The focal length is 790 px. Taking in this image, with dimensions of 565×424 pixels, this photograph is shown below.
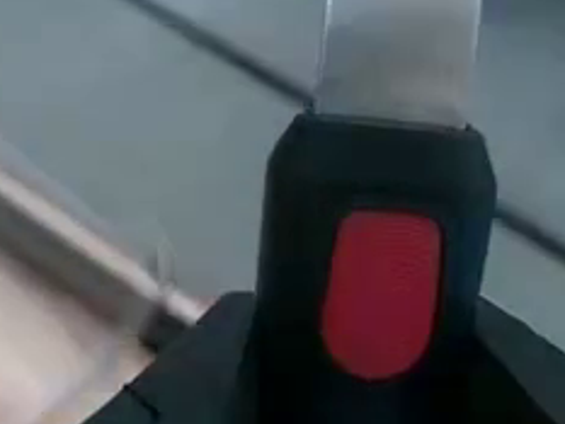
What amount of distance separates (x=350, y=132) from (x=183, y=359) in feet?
0.098

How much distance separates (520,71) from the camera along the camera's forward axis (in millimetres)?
2505

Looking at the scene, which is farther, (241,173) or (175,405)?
(241,173)

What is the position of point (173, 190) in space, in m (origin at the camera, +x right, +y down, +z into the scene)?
(-0.239, -0.049, 1.722)

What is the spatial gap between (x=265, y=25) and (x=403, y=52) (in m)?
2.245

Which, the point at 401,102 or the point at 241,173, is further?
the point at 241,173

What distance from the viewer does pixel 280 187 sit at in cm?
8.5

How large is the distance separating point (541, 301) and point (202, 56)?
41.55 inches

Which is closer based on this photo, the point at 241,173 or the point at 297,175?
the point at 297,175

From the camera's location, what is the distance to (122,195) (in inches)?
65.88

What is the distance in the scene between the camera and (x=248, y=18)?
7.473 feet

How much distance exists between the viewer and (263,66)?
7.016 feet

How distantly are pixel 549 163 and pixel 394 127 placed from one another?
224.7cm

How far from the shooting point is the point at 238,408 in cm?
7.9

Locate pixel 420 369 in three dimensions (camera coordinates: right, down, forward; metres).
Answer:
(0.015, 0.017, 0.087)

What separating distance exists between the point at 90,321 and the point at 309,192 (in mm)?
385

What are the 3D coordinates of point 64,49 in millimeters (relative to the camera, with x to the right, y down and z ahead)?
(-544, -406, 1943)

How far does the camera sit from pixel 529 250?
192.9cm

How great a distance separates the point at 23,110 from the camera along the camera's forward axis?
175.5cm

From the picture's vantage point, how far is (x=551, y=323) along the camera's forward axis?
1.780 metres

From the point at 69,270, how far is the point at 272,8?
2.005 metres
